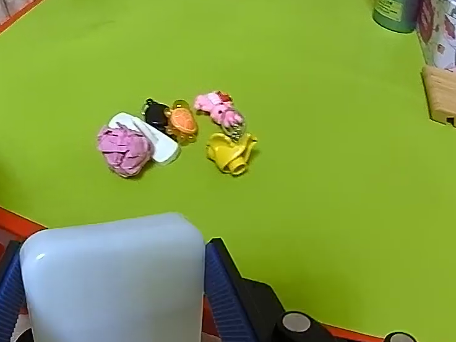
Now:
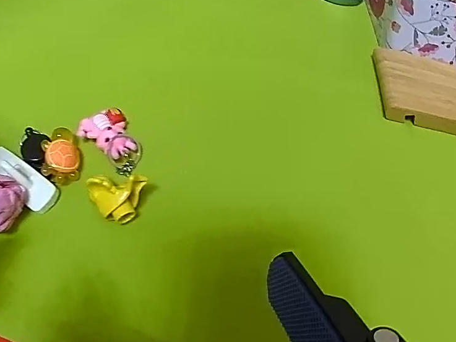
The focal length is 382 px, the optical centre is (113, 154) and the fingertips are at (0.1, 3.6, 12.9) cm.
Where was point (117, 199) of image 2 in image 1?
[234, 153]
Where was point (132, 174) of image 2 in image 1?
[244, 136]
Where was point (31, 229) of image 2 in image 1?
[154, 177]
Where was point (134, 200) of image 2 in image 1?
[246, 156]
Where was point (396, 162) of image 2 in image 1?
[439, 152]
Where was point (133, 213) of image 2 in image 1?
[245, 166]
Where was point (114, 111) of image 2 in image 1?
[222, 92]
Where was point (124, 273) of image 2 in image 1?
[235, 214]
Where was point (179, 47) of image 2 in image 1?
[267, 52]
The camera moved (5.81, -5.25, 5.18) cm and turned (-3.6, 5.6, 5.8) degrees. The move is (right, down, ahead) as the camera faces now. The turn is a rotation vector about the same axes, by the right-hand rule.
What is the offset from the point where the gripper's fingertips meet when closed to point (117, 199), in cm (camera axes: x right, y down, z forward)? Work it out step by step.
In image 1: (234, 153)
Lens distortion: small
Without the rotation = (234, 153) rotated by (3.6, -5.6, -5.8) degrees = (192, 119)
Shift in y = 119 − 199 = -80 px
Pixels from centre = 119 − 154 = -35 px
Depth = (focal length × move down − pixels from centre × move ahead) ÷ shift = (382 × (-5.25) − (-35) × 5.18) ÷ (-80) = (-2005.5 − (-181.3)) ÷ (-80) = -1824.2 ÷ (-80) = 22.8 cm
Right of the camera = (x − centre x) × depth ÷ focal length = (117 − 113) × 22.8 ÷ 382 = 0.2 cm
Down from the camera = (y − centre y) × depth ÷ focal length = (199 − 154) × 22.8 ÷ 382 = 2.7 cm
From the fingertips = (right, down, depth) − fingertips = (0.2, 2.7, 22.8) − (0.1, 3.6, 12.9) = (0.1, -0.9, 9.9) cm
Between the fingers? no
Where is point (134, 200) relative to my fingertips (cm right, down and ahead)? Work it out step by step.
In image 1: (246, 156)
Lens distortion: small
Without the rotation = (246, 156) rotated by (3.6, -5.6, -5.8) degrees = (204, 121)
Shift in y = 121 − 200 = -79 px
Pixels from centre = 121 − 154 = -33 px
Depth = (focal length × move down − pixels from centre × move ahead) ÷ shift = (382 × (-5.25) − (-33) × 5.18) ÷ (-79) = (-2005.5 − (-170.94)) ÷ (-79) = -1834.56 ÷ (-79) = 23.2 cm
Right of the camera = (x − centre x) × depth ÷ focal length = (134 − 113) × 23.2 ÷ 382 = 1.3 cm
Down from the camera = (y − centre y) × depth ÷ focal length = (200 − 154) × 23.2 ÷ 382 = 2.8 cm
From the fingertips = (right, down, depth) − fingertips = (1.3, 2.8, 23.2) − (0.1, 3.6, 12.9) = (1.2, -0.8, 10.3) cm
Between the fingers? no
